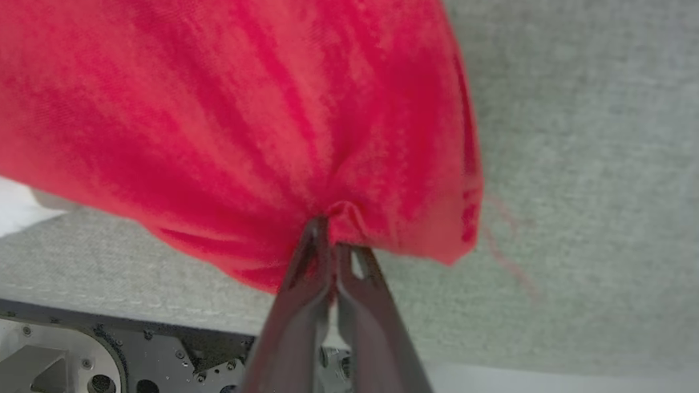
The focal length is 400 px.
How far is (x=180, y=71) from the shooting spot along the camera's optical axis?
92mm

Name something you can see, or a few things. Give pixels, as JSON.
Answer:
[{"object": "garment", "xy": [179, 81]}]

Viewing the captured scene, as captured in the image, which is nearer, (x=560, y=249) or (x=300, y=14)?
(x=300, y=14)

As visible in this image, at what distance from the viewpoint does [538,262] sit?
0.105 m

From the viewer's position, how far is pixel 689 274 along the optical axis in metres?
0.102

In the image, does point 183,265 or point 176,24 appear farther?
point 183,265

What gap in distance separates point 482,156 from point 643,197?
0.041 metres

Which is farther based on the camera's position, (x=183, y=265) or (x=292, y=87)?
(x=183, y=265)

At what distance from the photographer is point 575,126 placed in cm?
9.2

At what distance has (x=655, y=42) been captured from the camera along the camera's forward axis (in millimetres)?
85

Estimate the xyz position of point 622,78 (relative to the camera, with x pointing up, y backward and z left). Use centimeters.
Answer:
(2.6, -8.8, -5.9)

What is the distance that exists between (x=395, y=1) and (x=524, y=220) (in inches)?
2.37

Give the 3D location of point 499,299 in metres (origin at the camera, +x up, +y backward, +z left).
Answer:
(-0.029, -0.111, -0.042)

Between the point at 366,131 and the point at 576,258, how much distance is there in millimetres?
64

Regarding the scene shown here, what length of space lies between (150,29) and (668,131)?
0.122 metres

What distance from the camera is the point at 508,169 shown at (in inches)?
3.72

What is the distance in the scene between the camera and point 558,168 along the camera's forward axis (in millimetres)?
96

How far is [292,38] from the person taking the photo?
8.4cm
